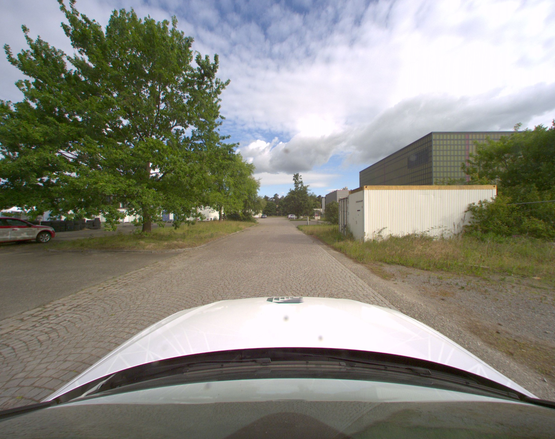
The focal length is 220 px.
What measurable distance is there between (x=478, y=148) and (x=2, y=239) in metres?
29.5

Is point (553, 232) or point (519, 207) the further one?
point (519, 207)

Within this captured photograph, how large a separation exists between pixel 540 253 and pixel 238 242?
1226 cm

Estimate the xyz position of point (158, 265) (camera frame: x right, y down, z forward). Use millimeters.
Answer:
(-3692, 1406, 6967)

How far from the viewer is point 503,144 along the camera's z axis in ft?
48.3

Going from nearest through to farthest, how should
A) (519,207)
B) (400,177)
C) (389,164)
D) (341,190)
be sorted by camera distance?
(519,207)
(400,177)
(389,164)
(341,190)

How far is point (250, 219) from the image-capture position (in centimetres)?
3736

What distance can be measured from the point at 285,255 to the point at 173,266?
3699 millimetres

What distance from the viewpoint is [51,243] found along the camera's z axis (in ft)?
36.2

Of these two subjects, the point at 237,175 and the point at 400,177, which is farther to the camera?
the point at 400,177

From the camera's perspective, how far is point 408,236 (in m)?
8.71

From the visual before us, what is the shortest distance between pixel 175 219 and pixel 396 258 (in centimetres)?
1082

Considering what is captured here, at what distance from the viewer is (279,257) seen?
779 cm

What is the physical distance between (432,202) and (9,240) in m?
20.5

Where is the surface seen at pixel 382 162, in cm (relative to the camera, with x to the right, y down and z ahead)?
(1747, -935, 3615)

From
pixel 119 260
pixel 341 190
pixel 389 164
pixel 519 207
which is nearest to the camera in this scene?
pixel 119 260

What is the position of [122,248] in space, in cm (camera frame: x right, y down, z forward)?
(-682, 123, 989)

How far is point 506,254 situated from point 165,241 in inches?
535

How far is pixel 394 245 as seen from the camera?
782 centimetres

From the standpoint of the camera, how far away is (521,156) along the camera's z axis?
12583 mm

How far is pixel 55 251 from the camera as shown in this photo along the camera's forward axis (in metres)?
9.66

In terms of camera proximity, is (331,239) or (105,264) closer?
(105,264)

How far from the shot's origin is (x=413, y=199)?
33.0ft
